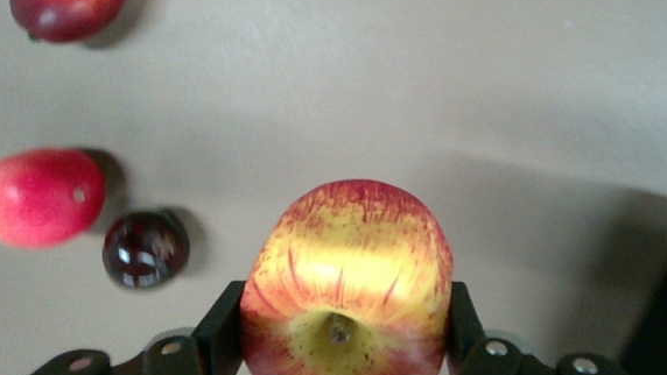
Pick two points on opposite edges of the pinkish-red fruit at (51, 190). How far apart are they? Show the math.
Physical size ≈ 7.1 cm
Edges: (51, 149), (51, 246)
Size in the image = 246 - 149 = 97 px
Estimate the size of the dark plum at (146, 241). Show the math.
Physical size ≈ 5.6 cm
Edges: (146, 212), (146, 289)
Size in the image = 289 - 212 = 77 px
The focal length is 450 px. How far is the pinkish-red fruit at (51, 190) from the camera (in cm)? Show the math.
Distance from the camera = focal length · physical size / size in the image = 450 · 7.1 / 97 = 32.9 cm
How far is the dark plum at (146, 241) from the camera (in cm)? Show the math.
Distance from the camera = focal length · physical size / size in the image = 450 · 5.6 / 77 = 32.7 cm
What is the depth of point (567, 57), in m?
0.32
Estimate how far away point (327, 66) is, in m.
0.34
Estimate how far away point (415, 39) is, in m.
0.33
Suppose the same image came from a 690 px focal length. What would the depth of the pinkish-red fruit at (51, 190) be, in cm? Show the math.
Distance from the camera = focal length · physical size / size in the image = 690 · 7.1 / 97 = 50.5 cm
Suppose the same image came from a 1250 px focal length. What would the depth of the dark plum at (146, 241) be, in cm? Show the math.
Distance from the camera = focal length · physical size / size in the image = 1250 · 5.6 / 77 = 90.9 cm
